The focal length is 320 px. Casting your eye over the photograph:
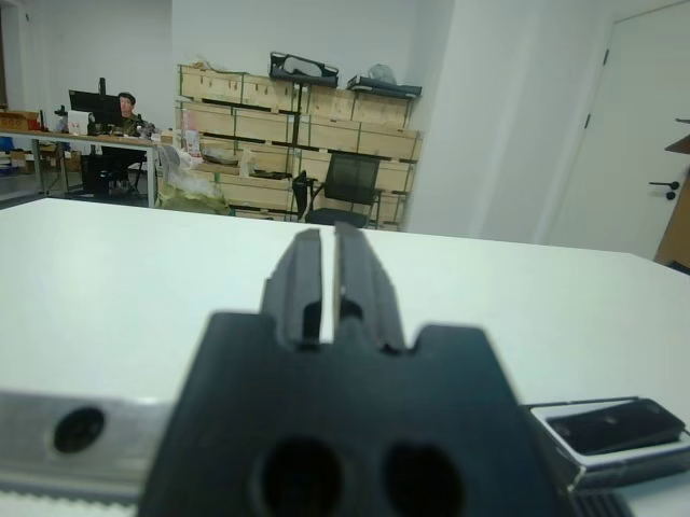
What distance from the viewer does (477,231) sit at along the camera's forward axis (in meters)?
2.729

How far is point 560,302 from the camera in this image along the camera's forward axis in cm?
44.3

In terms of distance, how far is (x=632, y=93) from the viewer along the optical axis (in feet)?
6.388

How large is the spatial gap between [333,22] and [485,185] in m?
2.010

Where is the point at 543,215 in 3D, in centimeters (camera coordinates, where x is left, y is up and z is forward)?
(-180.5, 36.6, 263.2)

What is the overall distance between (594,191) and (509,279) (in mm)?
2365

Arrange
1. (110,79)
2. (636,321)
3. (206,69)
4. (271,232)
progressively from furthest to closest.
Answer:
(110,79) → (206,69) → (271,232) → (636,321)

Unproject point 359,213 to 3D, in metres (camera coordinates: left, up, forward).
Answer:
(-0.265, 0.367, 2.513)

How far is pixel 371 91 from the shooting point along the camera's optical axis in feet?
8.661

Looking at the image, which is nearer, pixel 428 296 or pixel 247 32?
pixel 428 296

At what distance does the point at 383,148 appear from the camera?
107.80 inches

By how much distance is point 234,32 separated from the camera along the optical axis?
9.379ft

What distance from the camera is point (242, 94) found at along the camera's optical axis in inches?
105.06

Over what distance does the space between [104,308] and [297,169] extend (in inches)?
100.28

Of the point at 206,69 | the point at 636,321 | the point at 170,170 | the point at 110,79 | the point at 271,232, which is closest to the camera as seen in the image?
the point at 636,321

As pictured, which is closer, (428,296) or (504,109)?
(428,296)

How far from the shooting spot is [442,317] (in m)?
0.360

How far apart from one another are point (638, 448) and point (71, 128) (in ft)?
12.006

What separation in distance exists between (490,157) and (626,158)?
2.756 feet

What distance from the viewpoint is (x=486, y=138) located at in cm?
248.9

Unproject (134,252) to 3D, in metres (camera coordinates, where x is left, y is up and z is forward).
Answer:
(0.273, 0.011, 0.452)

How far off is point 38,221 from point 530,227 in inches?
122.58
